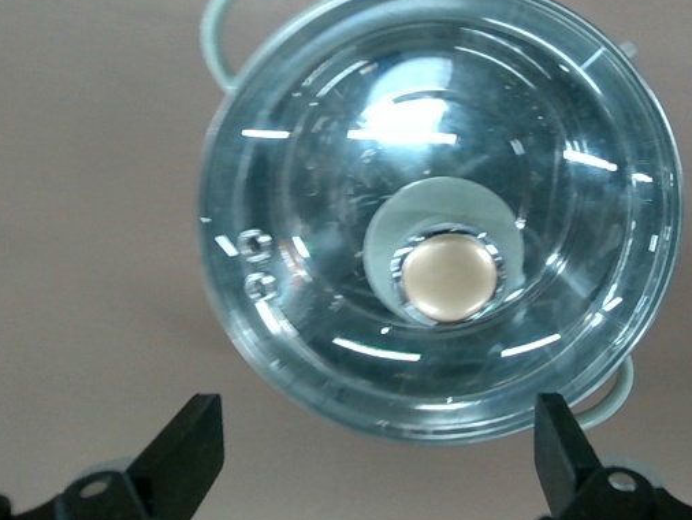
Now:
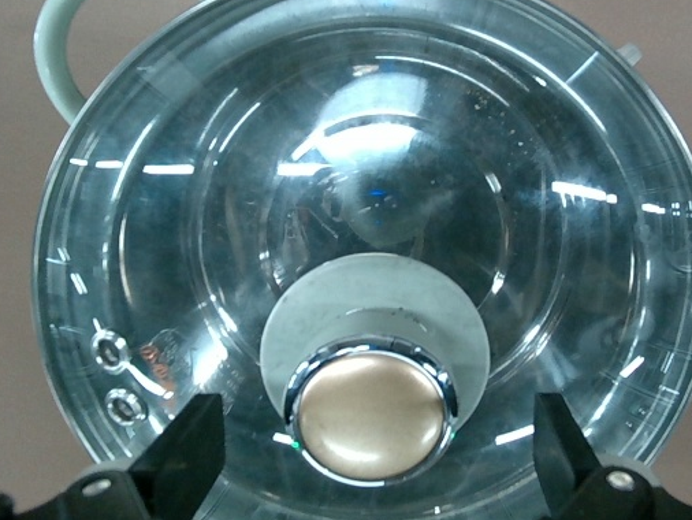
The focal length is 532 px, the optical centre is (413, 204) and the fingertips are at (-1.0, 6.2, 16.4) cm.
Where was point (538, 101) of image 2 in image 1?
[555, 84]
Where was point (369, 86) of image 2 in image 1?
[425, 68]
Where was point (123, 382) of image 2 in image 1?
[262, 267]
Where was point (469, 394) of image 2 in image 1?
[507, 279]
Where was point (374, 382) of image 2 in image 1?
[452, 256]
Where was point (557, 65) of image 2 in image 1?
[574, 54]
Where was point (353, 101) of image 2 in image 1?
[413, 80]
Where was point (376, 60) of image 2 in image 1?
[431, 48]
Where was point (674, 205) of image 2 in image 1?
[659, 176]
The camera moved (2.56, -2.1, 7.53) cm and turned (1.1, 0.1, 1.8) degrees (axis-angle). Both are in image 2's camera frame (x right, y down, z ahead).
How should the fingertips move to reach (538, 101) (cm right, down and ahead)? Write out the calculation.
Same point in image 1: (555, 84)
Lens distortion: small, but there's too little parallax to triangulate reliably
Depth ≈ 19.0 cm
Right of the camera = (x - centre x) · depth / focal length = (538 - 413) · 19.0 / 532 = 4.5 cm
Down from the camera = (y - centre y) · depth / focal length = (101 - 204) · 19.0 / 532 = -3.7 cm
From the fingertips = (right, down, depth) - fingertips = (4.5, -3.7, 19.0) - (-1.0, 6.2, 16.4) = (5.5, -9.9, 2.6) cm
Would closing now pinch that exact spot? no
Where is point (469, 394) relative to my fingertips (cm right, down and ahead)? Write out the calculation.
Same point in image 1: (507, 279)
Lens distortion: small
Without the rotation = (507, 279) rotated by (-1.1, -0.1, -1.8) degrees = (509, 286)
Disparity in y = 286 - 394 = -108 px
Pixels from centre = 286 - 204 = 82 px
Depth = (focal length · move down - pixels from centre · move ahead) / disparity = (532 · (-2.1) - 82 · 7.53) / (-108) = (-1117.2 - 617.46) / (-108) = -1734.66 / (-108) = 16.1 cm
Right of the camera = (x - centre x) · depth / focal length = (469 - 413) · 16.1 / 532 = 1.7 cm
Down from the camera = (y - centre y) · depth / focal length = (394 - 204) · 16.1 / 532 = 5.8 cm
From the fingertips = (right, down, depth) - fingertips = (1.7, 5.8, 16.1) - (-1.0, 6.2, 16.4) = (2.7, -0.4, -0.3) cm
Would closing now pinch that exact spot? maybe
